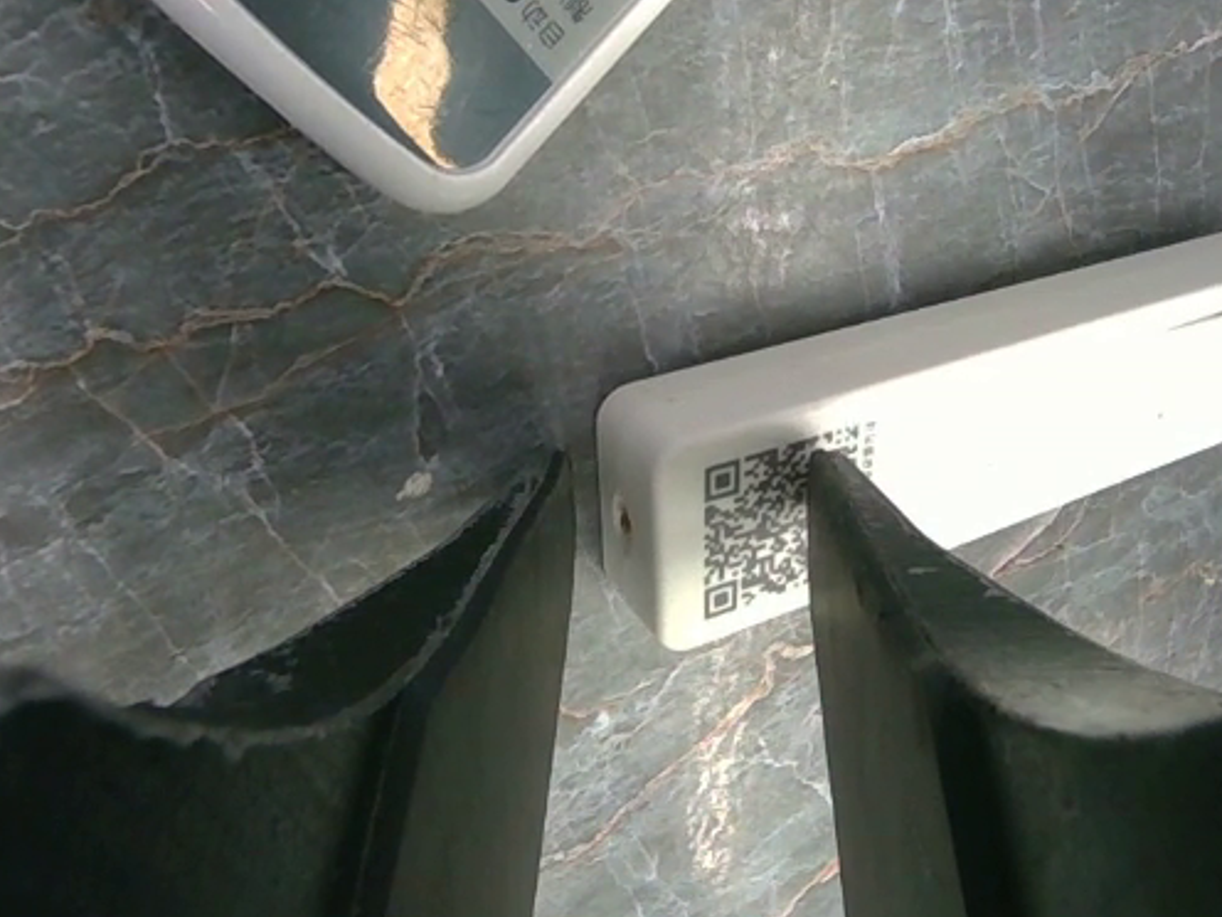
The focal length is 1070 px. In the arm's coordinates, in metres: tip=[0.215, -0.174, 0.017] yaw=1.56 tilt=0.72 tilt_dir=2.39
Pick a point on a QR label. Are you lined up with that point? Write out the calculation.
QR label: pixel (760, 528)
Going straight down, the gripper lands at: (685, 478)
Error right in the picture ≈ 0.007 m
Error up in the picture ≈ -0.006 m
Picture right, in the arm's axes = (cos(yaw), sin(yaw)) = (cos(1.56), sin(1.56)) = (0.011, 1.000)
Picture up, in the arm's axes = (-sin(yaw), cos(yaw)) = (-1.000, 0.011)
Move = error right × picture right + error up × picture up = 0.007 × (0.011, 1.000) + (-0.006) × (-1.000, 0.011) = (0.006, 0.007) m
Target = tip + move = (0.215, -0.174) + (0.006, 0.007) = (0.221, -0.167) m
Length of the move = √(0.006² + 0.007²) = 0.009 m
Lined up (within 0.02 m)? 0.009 < 0.02, so yes
